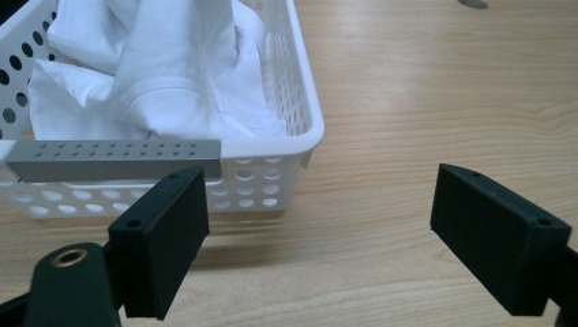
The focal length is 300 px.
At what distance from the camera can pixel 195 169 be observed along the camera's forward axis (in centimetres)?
9.2

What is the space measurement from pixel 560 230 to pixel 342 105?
219 mm

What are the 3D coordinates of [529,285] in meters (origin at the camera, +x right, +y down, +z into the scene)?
(0.054, 0.027, 0.066)

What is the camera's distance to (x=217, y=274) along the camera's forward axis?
0.165 metres

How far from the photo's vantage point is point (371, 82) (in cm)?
29.8

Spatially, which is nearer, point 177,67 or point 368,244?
point 177,67

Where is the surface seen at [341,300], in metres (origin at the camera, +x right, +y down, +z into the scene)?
(0.029, 0.075, 0.162)

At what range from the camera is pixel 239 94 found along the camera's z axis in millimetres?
236

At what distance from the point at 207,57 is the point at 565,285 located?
225 millimetres

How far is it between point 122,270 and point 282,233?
126 mm

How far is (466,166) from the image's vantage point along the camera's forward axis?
23.4 cm

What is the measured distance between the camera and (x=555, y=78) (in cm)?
33.7

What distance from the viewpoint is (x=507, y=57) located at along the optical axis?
1.181ft

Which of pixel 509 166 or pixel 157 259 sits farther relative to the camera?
pixel 509 166

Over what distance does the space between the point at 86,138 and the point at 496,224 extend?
0.653 ft

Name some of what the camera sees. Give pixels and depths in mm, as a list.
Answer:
- basket (300, 146): 128 mm

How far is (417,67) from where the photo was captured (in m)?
0.325

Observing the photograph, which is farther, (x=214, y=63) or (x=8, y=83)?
(x=214, y=63)
